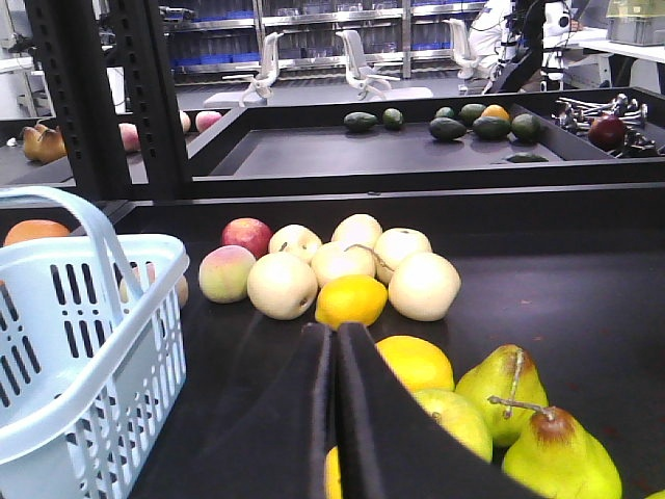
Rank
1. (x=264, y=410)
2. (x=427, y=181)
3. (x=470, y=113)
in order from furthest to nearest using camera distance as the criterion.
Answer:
1. (x=470, y=113)
2. (x=427, y=181)
3. (x=264, y=410)

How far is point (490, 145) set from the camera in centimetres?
130.3

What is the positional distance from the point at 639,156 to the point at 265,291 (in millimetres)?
916

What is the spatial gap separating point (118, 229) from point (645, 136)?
121.9 centimetres

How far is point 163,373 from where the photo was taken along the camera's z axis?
47.1cm

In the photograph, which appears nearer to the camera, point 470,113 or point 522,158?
point 522,158

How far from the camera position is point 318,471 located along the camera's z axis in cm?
6.5

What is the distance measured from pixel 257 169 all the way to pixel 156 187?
1.216ft

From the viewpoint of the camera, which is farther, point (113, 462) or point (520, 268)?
point (520, 268)

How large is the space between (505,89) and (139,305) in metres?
2.32

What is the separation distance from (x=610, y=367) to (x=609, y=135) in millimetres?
814

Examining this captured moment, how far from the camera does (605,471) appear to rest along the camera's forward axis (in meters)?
0.35

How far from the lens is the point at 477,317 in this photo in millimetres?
617

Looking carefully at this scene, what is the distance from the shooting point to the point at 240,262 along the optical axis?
26.71 inches

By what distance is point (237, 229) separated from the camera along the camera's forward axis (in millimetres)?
750

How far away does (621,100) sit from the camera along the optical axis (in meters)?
1.45

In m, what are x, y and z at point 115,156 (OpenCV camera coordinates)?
(-0.380, -0.139, 0.924)

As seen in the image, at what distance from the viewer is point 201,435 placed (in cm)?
47.7

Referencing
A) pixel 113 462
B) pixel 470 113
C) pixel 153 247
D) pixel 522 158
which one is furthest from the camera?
pixel 470 113

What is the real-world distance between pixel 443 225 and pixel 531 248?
0.14m

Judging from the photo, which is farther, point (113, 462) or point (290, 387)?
point (113, 462)

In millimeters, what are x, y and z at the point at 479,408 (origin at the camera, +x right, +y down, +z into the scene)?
(120, 138, 412)

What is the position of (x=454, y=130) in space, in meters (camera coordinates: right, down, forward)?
(0.327, -0.271, 1.340)
